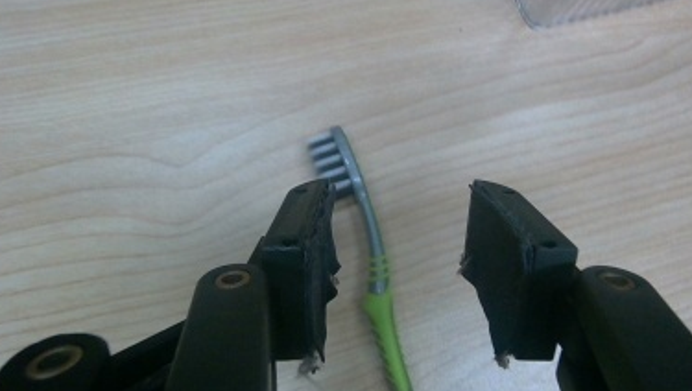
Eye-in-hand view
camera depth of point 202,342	6 cm
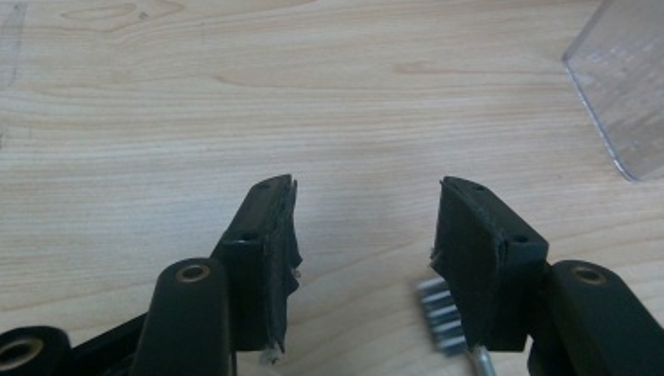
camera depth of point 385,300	15 cm
